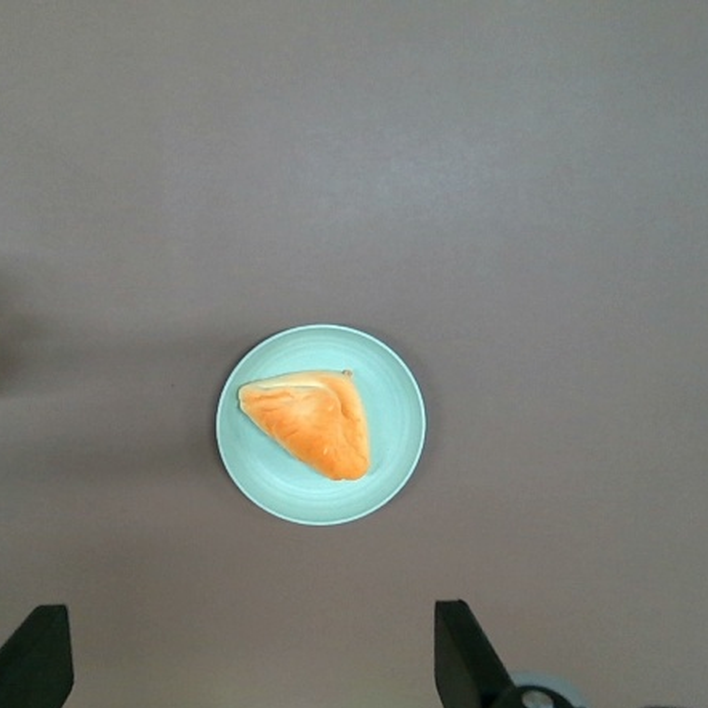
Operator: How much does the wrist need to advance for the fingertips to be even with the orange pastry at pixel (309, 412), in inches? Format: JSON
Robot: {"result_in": 16.3}
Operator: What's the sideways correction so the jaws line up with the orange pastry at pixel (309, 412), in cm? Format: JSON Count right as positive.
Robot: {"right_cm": 1.9}
